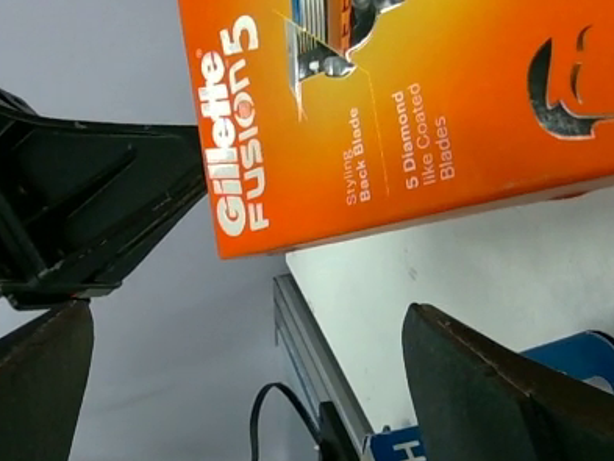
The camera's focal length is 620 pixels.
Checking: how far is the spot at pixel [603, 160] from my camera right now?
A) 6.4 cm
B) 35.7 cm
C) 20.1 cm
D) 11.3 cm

D

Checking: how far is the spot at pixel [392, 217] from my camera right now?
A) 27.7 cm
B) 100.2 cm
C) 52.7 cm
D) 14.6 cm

D

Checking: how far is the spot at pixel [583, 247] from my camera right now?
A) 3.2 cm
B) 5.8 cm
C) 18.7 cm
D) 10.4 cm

C

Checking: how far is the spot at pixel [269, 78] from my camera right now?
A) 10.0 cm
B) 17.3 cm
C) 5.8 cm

B

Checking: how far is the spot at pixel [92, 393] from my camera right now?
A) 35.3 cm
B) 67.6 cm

B

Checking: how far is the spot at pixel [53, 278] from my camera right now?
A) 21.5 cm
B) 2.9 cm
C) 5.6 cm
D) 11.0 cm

A

